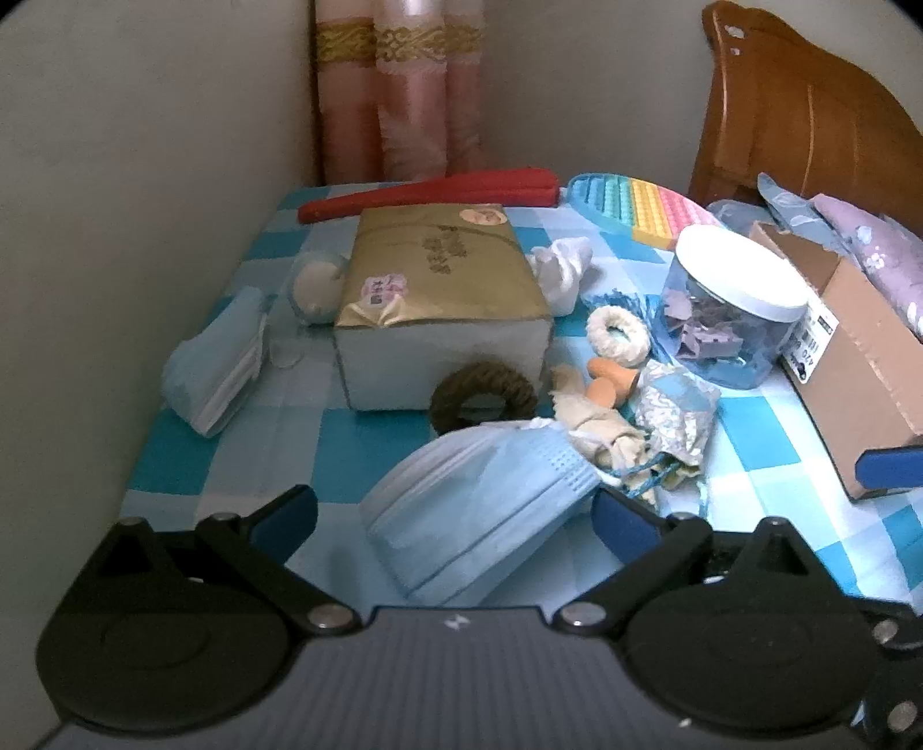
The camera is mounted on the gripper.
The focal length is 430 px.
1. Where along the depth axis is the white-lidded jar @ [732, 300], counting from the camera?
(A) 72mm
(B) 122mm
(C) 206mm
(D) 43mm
(C)
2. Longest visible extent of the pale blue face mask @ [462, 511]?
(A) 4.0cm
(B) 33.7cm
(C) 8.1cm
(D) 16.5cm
(C)
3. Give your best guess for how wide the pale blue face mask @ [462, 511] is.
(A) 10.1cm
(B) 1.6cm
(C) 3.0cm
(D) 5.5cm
(D)
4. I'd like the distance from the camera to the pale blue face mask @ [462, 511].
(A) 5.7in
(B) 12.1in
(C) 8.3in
(A)
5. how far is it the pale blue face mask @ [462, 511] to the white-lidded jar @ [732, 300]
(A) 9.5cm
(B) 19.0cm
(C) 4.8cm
(B)
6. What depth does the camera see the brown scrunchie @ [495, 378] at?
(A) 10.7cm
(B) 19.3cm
(B)
